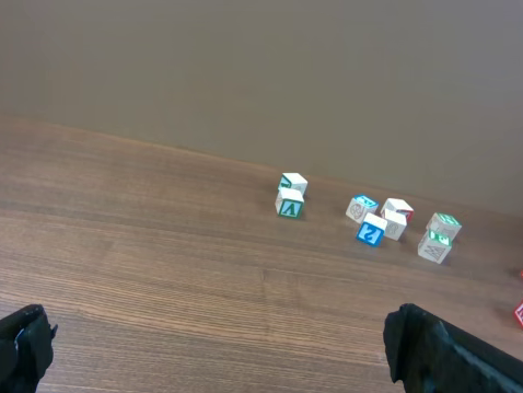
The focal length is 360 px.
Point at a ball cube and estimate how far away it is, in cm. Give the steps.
Position in the image: (290, 198)
Edges: (289, 188), (289, 217)
Apparent span = 217 - 188 = 29 px
Physical span ≈ 4.0 cm
Depth = focal length · physical span / apparent span = 360 · 4.0 / 29 = 49.7 cm
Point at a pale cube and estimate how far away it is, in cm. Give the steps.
Position in the image: (436, 242)
Edges: (428, 259), (441, 234)
Apparent span = √((441 - 428)² + (259 - 234)²) = 28 px
Physical span ≈ 3.7 cm
Depth = focal length · physical span / apparent span = 360 · 3.7 / 28 = 47.6 cm
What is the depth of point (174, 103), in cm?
58.8
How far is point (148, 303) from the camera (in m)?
0.316
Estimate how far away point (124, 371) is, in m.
0.258
